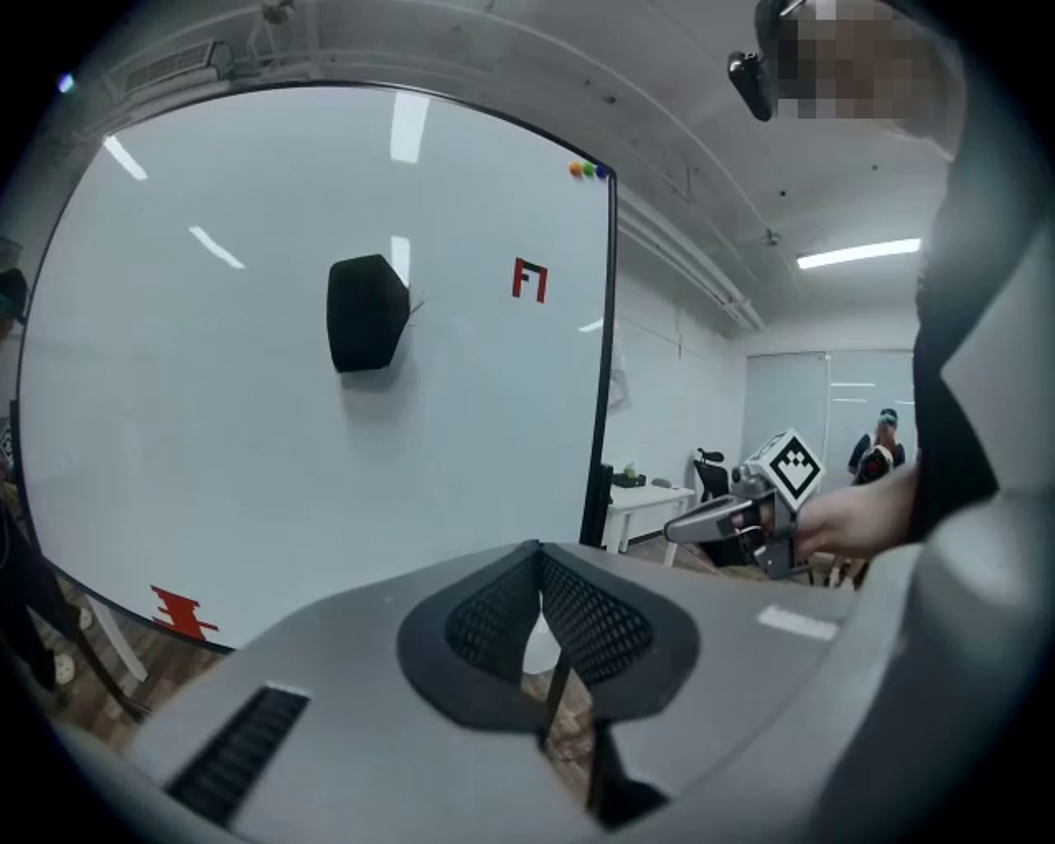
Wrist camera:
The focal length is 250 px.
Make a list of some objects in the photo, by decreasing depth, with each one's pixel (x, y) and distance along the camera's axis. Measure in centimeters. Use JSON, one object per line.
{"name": "black office chair", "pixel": [714, 478], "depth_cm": 246.4}
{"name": "white table", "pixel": [625, 503], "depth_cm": 147.0}
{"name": "black whiteboard eraser", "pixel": [368, 305], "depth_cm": 20.0}

